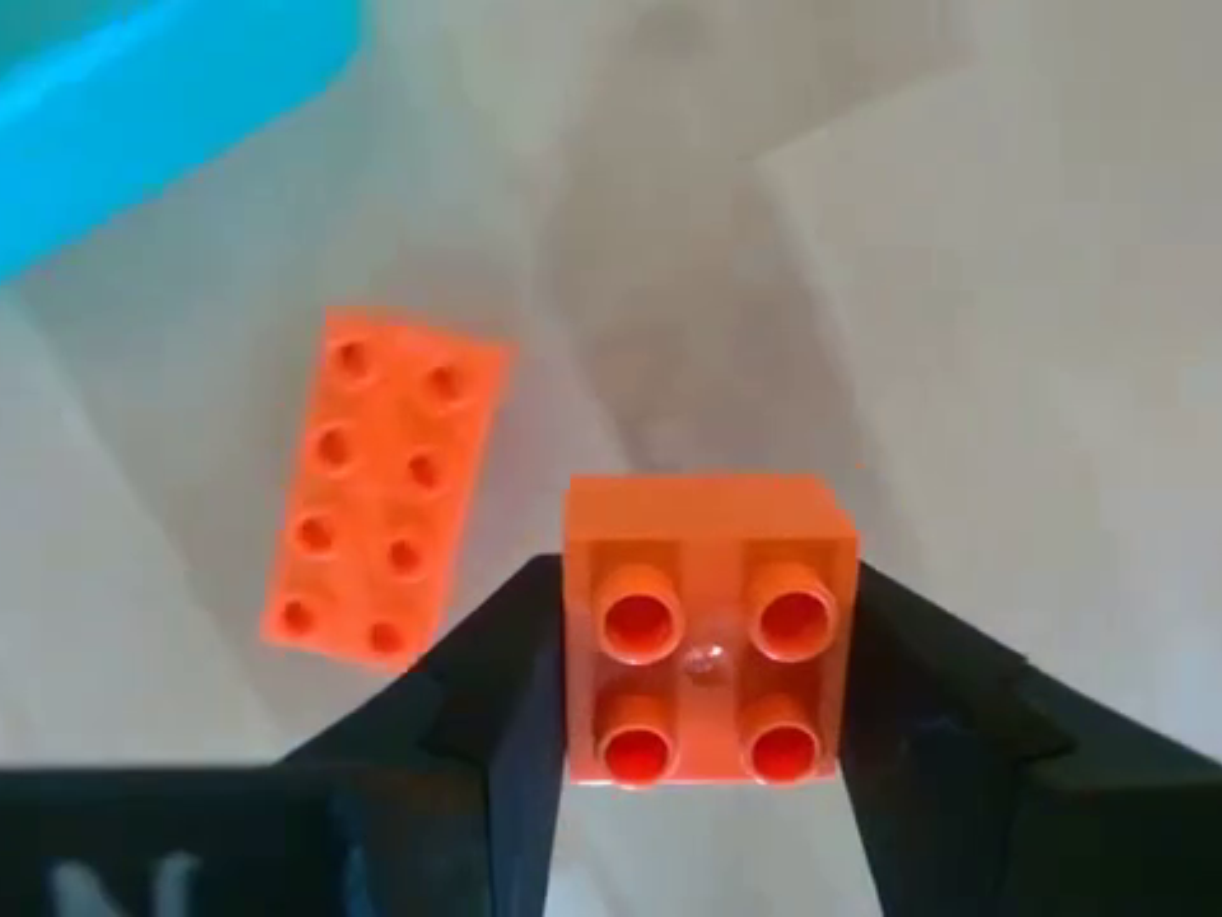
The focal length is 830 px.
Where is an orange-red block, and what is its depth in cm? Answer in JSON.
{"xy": [709, 556], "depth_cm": 8.7}
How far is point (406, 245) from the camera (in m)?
0.163
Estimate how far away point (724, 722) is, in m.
0.093
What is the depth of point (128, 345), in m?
0.163
